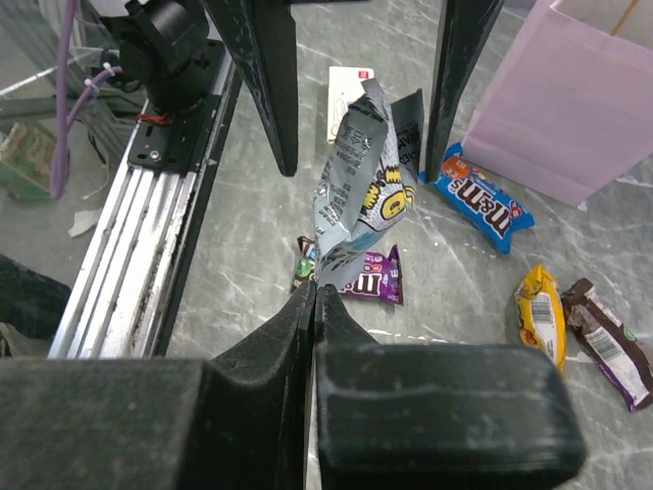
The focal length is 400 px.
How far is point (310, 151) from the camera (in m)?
0.48
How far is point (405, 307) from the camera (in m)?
0.42
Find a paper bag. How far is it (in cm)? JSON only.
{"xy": [561, 123], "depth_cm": 37.6}
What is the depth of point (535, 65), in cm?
33.9
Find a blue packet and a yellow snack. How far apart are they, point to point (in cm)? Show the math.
Blue packet: pixel (495, 213), depth ≈ 43.2 cm
Yellow snack: pixel (541, 315), depth ≈ 38.2 cm
Offset in the image plane ≈ 10.4 cm
Depth offset = 43.2 − 38.2 = 5.0 cm
Distance = √(offset in the image plane² + depth offset²) = √(10.4² + 5.0²) = 11.5 cm
